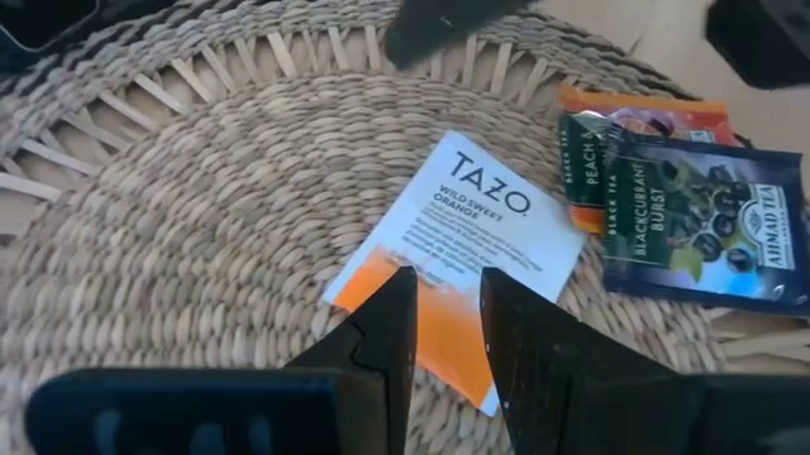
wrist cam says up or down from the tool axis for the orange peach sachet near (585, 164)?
up

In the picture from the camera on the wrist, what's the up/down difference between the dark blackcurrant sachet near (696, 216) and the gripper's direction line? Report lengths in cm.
up: 0.6 centimeters

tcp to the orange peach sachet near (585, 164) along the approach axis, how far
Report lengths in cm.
around 6.3 centimeters

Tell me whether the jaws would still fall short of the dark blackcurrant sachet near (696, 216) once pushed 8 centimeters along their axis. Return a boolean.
false

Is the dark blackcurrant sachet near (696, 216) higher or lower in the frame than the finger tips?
higher

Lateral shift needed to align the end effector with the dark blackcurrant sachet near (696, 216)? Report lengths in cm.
right: 9.8 centimeters

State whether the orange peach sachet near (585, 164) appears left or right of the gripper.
right

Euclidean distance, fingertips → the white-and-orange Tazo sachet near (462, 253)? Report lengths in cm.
around 3.8 centimeters

